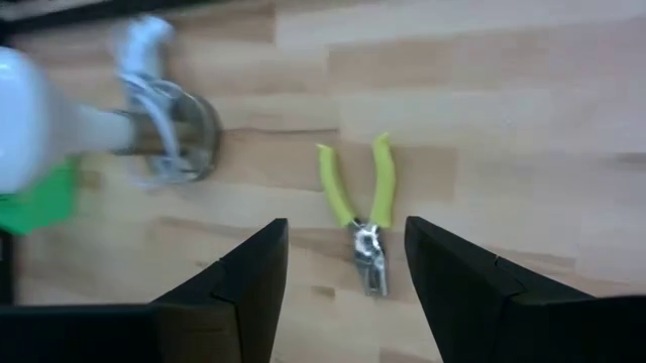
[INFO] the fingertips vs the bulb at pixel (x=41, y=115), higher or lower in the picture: lower
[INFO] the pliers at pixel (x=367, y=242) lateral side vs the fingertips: right
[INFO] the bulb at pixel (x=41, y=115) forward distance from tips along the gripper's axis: 10.5 centimeters
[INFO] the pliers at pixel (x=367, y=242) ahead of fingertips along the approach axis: 15.3 centimeters
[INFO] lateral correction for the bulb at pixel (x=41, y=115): left
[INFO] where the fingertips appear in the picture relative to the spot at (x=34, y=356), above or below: above
